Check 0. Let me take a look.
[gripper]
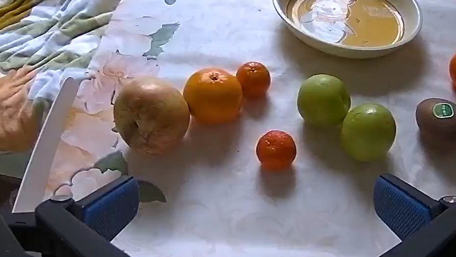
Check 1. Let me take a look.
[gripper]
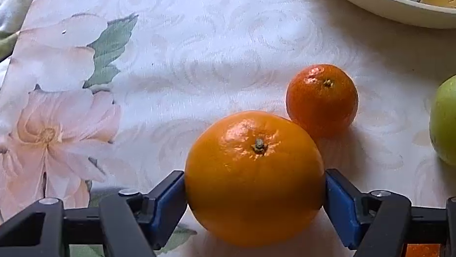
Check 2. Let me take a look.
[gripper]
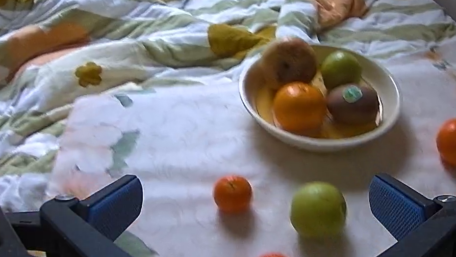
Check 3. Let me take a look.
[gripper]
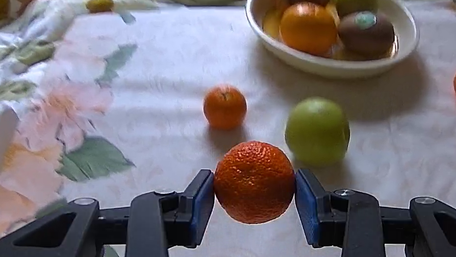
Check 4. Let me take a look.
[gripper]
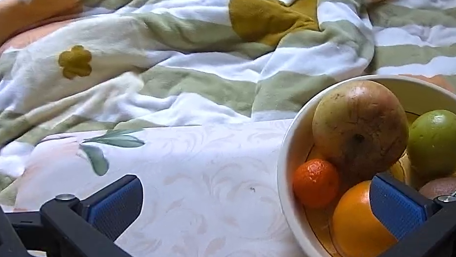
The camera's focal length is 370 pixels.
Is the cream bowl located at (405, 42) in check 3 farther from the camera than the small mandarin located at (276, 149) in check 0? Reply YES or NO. YES.
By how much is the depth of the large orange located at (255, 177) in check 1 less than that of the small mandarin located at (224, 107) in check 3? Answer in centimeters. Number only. 17.7
